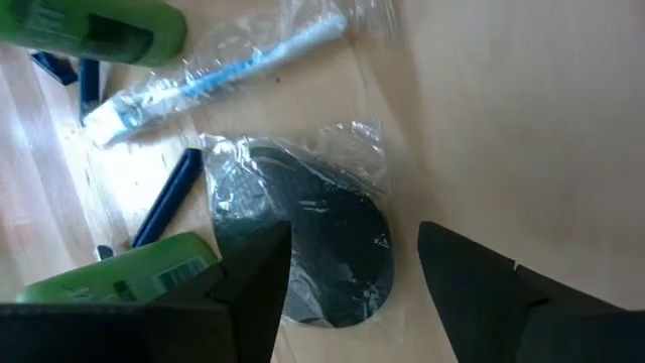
[request] Taking horizontal pixel position as a number rising toward the right, does the wrapped dark disc seen at (321, 242) score higher than the green bottle seen at (111, 28)?
[reply] yes
[request] Scanning the photo bottom row first and moving up, which gets encountered earlier, the wrapped dark disc seen at (321, 242) or the green bottle seen at (111, 28)?
[reply] the wrapped dark disc
[request] If your eyes travel up the frame, which of the green bottle seen at (111, 28) or the wrapped dark disc seen at (321, 242) is the final one they meet?
[reply] the green bottle
[request] If a line-scan sensor read this frame column by column starting from the right edge, which would it capture first, the wrapped dark disc seen at (321, 242) or the green bottle seen at (111, 28)?
[reply] the wrapped dark disc
